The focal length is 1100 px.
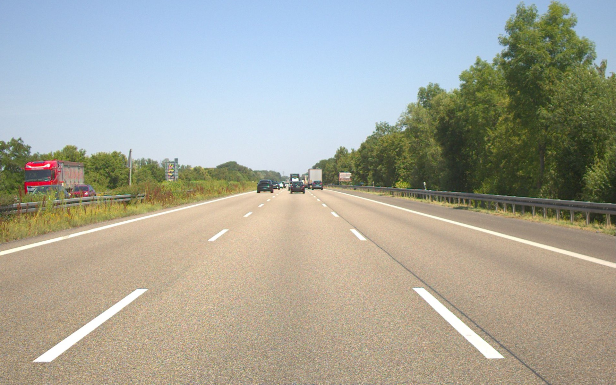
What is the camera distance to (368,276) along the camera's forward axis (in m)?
17.0

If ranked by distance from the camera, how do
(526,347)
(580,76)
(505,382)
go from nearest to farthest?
(505,382)
(526,347)
(580,76)

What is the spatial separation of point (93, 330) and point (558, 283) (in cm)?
752

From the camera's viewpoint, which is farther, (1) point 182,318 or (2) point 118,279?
(2) point 118,279

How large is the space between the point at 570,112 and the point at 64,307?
33.6m

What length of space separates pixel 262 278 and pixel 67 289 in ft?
10.2

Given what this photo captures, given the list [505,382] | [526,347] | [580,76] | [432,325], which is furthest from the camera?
[580,76]

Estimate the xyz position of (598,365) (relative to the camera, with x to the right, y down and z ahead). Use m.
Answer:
(2.38, 1.43, 8.95)

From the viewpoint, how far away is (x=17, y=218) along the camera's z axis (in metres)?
31.4

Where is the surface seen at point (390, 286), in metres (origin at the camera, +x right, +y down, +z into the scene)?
(1.20, 1.37, 15.52)

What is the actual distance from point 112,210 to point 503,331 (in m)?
31.6

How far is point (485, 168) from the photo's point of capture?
77.8m

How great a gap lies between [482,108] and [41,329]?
61926 millimetres

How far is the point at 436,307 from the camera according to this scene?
12873 mm

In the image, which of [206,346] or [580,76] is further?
[580,76]

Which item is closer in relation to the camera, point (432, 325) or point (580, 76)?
point (432, 325)

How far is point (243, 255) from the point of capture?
21.4 metres

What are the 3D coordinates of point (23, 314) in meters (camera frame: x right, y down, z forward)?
(-3.15, 1.40, 12.29)

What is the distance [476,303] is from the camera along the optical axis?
43.4ft

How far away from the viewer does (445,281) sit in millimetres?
16163

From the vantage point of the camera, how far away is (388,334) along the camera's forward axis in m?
10.7

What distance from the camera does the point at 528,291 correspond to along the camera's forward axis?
14792mm

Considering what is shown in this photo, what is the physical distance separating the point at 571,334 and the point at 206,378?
160 inches
